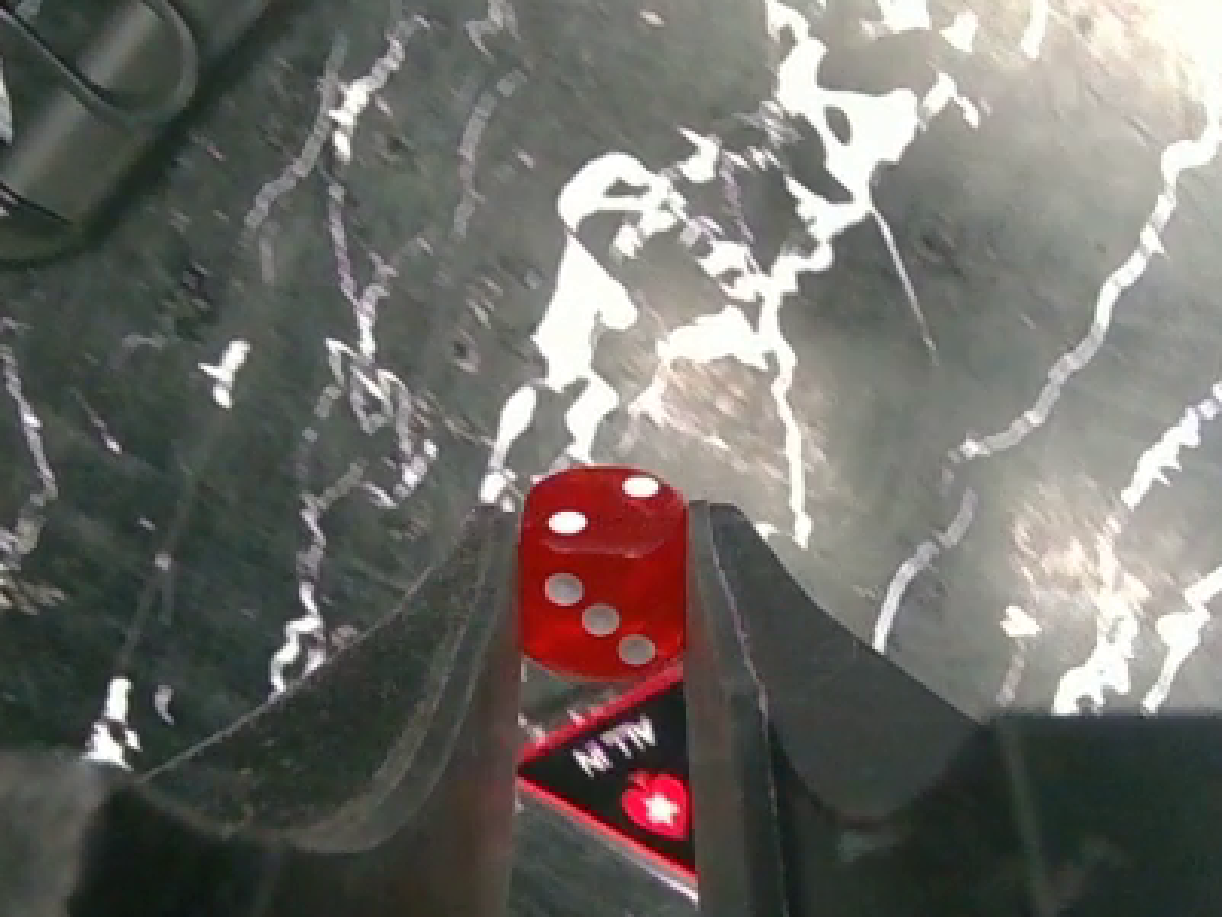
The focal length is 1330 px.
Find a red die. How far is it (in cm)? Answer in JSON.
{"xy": [598, 555], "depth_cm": 13.9}
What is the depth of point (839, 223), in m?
0.268
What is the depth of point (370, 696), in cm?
8.8
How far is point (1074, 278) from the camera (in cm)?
26.2
